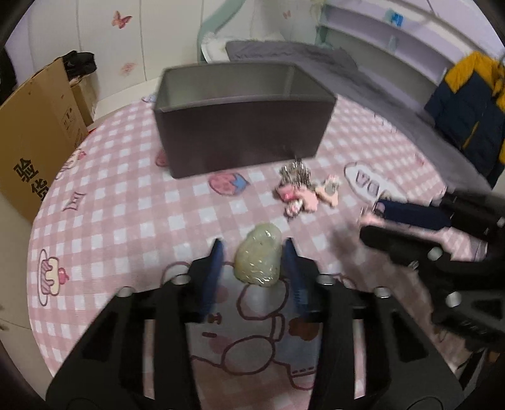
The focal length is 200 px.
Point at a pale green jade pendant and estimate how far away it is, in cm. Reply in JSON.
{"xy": [258, 258], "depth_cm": 11.3}
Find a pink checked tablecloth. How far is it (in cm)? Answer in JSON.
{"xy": [126, 205], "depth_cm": 13.5}
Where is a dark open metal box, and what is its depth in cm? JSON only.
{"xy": [243, 126], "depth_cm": 13.3}
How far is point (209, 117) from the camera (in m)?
0.12
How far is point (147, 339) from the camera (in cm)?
8.2
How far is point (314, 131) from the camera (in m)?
0.16
